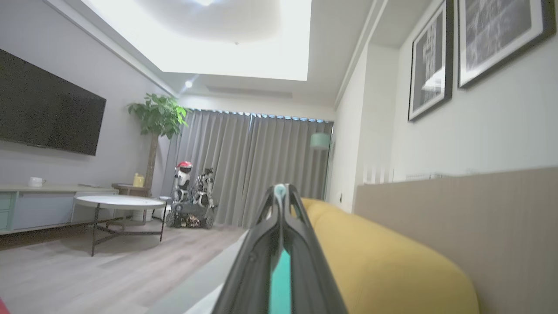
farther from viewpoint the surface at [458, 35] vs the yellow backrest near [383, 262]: surface at [458, 35]
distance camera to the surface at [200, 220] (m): 3.34
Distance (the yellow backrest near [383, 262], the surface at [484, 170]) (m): 0.70
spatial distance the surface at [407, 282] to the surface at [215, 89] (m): 4.15
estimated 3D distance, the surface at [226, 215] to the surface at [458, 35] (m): 3.66
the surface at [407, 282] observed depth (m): 0.46
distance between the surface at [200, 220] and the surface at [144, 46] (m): 2.52
